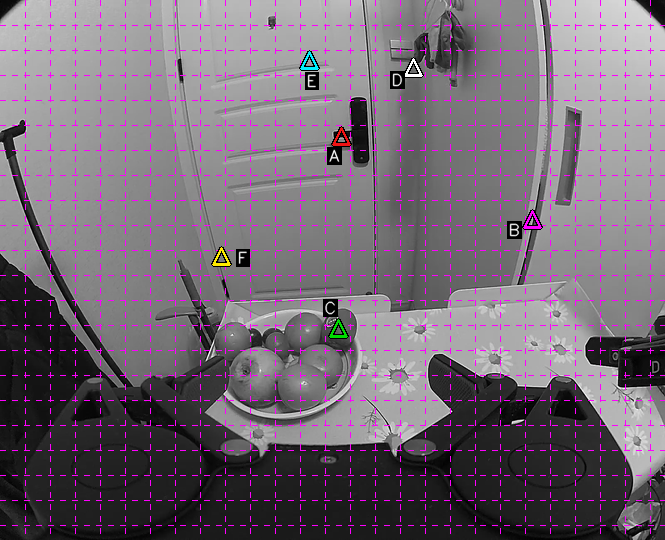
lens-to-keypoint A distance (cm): 110.1
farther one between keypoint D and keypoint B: keypoint D
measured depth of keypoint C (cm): 40.8
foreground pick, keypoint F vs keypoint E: keypoint E
